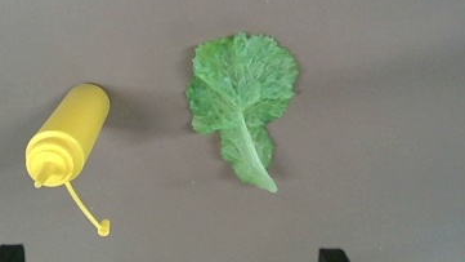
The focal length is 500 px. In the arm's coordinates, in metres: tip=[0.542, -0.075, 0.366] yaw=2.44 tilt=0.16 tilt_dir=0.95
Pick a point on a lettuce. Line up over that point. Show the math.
Lettuce: pixel (240, 90)
Spot straight below the gripper: (190, 40)
Error right in the picture ≈ 0.051 m
Error up in the picture ≈ -0.049 m
Picture right, in the arm's axes = (cos(yaw), sin(yaw)) = (cos(2.44), sin(2.44)) = (-0.764, 0.645)
Picture up, in the arm's axes = (-sin(yaw), cos(yaw)) = (-0.645, -0.764)
Move = error right · picture right + error up · picture up = 0.051 · (-0.764, 0.645) + (-0.049) · (-0.645, -0.764) = (-0.007, 0.070) m
Goal = tip + move = (0.542, -0.075) + (-0.007, 0.070) = (0.535, -0.005) m
Length of the move = √((-0.007)² + 0.070²) = 0.070 m
Lined up before moving (within 0.02 m)? 0.070 ≥ 0.02, so no
